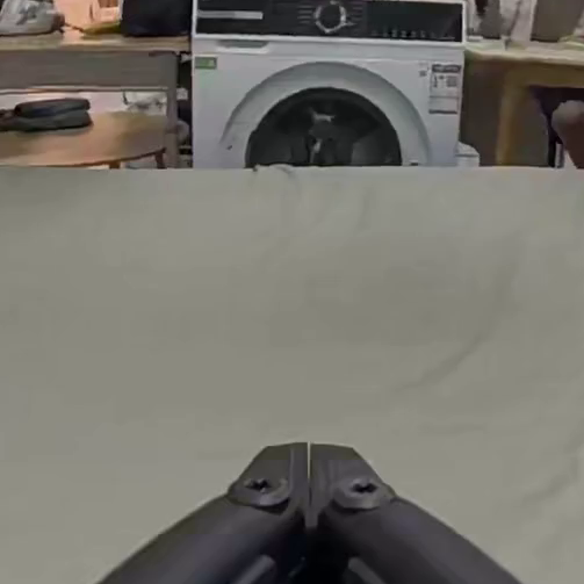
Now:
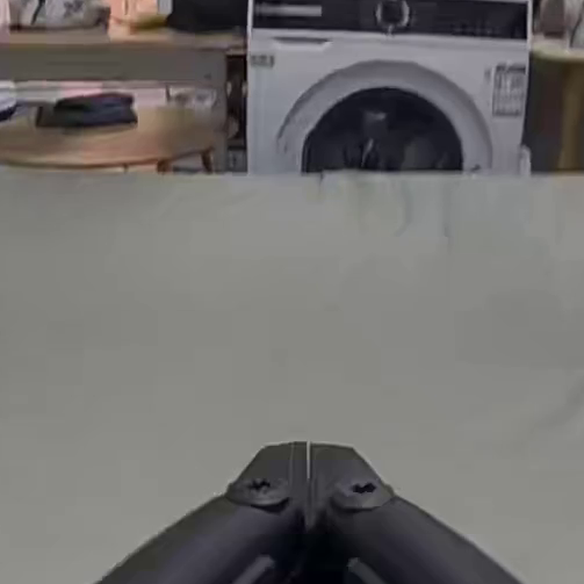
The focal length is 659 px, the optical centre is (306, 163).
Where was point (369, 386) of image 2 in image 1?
[267, 345]
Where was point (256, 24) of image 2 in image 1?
[199, 29]
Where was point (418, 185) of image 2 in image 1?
[345, 178]
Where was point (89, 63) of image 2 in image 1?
[46, 68]
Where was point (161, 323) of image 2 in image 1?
[88, 294]
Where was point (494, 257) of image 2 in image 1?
[405, 239]
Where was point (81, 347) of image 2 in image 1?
[14, 314]
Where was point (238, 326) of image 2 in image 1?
[156, 296]
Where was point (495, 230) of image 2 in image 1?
[411, 216]
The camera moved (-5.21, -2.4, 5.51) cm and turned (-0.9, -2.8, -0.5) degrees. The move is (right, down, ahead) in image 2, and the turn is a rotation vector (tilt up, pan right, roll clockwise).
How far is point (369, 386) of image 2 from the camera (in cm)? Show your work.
Match in image 1: (267, 345)
Lens distortion: too large to triangulate
Depth by eye ≈ 45.4 cm
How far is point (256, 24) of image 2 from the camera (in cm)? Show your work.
Match in image 1: (199, 29)
Lens distortion: small
Without the rotation = (199, 29) rotated by (0.9, 2.8, 0.5) degrees = (233, 18)
Parallax in x = 233 - 256 = -23 px
Pixels from centre = 233 - 306 = -73 px
Depth = (focal length · move right - pixels from centre · move ahead) / parallax = (659 · (-5.21) - (-73) · 5.51) / (-23) = (-3433.39 - (-402.23)) / (-23) = -3031.16 / (-23) = 131.8 cm
